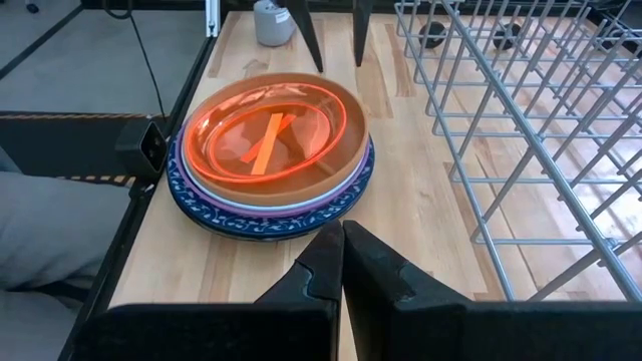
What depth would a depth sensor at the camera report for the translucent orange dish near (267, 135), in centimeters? 33.6
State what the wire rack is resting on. The wire rack is on the wooden tabletop.
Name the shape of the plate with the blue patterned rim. round
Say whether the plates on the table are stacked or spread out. stacked
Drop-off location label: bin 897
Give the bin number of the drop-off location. 897
